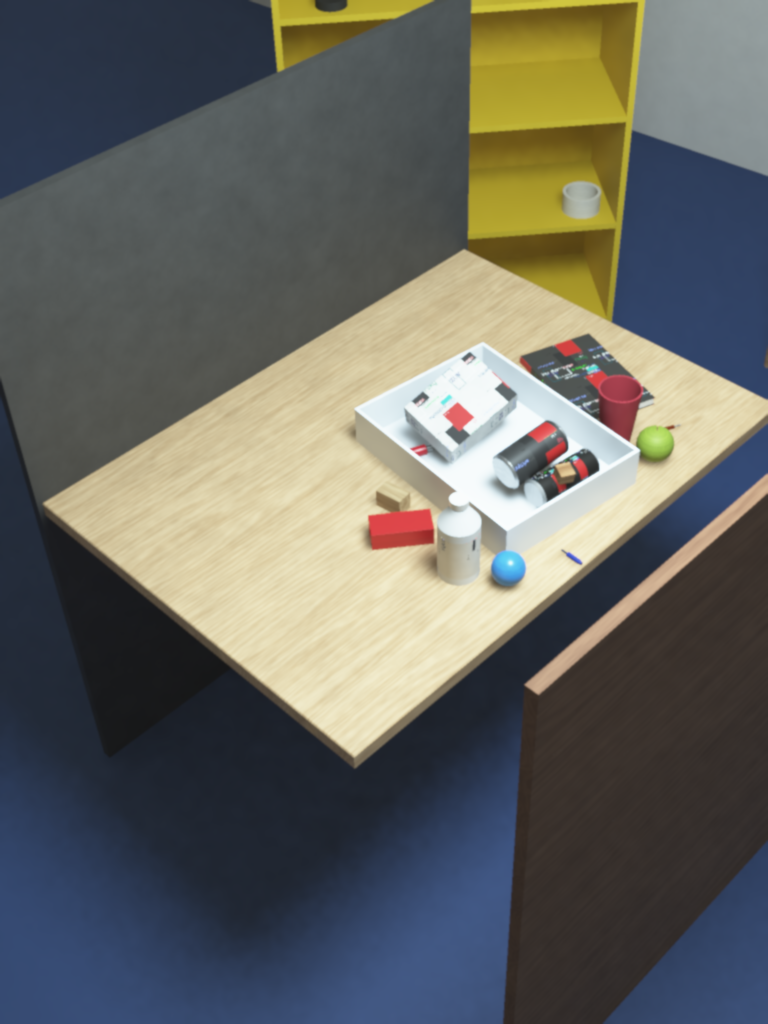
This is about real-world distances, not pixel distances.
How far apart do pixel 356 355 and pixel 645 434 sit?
1.975ft

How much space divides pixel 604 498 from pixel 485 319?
56.5 cm

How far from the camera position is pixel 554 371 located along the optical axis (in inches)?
99.55

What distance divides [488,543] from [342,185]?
758 millimetres

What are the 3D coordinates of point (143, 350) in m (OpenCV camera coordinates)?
(-0.416, -0.279, 2.330)

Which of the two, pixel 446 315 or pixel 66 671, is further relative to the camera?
pixel 66 671

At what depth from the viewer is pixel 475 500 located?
2298 mm

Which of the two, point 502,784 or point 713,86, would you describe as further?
point 713,86

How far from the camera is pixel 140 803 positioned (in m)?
2.742

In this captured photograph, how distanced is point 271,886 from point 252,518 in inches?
30.46

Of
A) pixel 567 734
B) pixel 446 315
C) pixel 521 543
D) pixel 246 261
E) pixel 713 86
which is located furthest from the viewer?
pixel 713 86

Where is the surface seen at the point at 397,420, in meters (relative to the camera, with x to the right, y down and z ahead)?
(0.025, -0.167, 2.458)

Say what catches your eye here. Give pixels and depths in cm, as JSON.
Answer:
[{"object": "block", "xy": [401, 529], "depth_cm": 220.6}]

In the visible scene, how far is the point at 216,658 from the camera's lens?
9.624ft

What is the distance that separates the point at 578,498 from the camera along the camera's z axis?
2.227 m

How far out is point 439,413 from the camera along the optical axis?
2342mm

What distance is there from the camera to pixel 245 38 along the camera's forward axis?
5.337 metres

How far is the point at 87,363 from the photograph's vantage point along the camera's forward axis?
225.1 centimetres
